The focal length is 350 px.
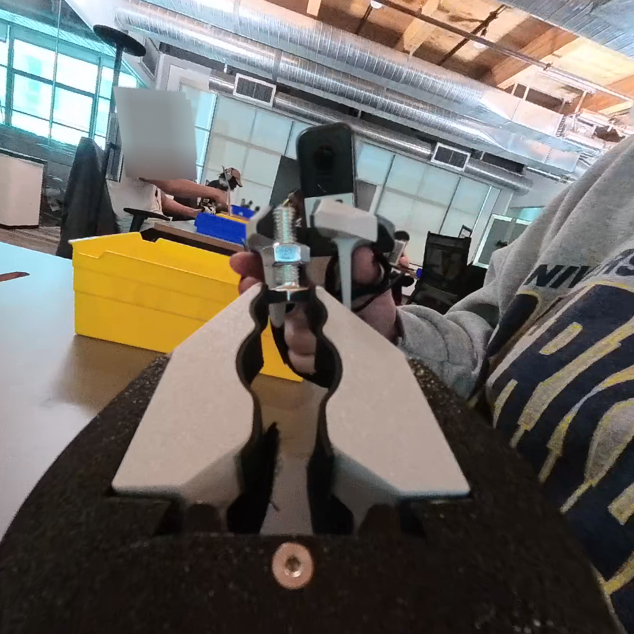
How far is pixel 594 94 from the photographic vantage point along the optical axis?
4.523m

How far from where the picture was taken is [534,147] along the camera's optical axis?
17.213ft

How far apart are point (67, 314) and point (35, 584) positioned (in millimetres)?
457

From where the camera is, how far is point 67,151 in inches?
174.40

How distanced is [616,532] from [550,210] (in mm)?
294

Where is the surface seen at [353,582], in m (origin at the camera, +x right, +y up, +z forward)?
(0.005, -0.037, 0.048)

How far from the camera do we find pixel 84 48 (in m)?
4.482

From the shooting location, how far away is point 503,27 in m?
3.974

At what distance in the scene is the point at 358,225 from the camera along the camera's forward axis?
0.163 metres

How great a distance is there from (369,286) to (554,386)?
139 millimetres

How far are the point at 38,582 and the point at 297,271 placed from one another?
0.110 metres

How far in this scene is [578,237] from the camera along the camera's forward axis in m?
0.302

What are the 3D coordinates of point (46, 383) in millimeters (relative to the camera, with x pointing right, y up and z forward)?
(-227, -55, 271)

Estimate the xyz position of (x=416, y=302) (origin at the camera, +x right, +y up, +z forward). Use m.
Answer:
(0.803, 0.116, 2.950)

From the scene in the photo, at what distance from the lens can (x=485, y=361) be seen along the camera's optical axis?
355mm

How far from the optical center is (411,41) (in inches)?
167.70

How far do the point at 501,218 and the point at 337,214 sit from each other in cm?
257.7

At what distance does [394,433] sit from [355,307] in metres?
0.158
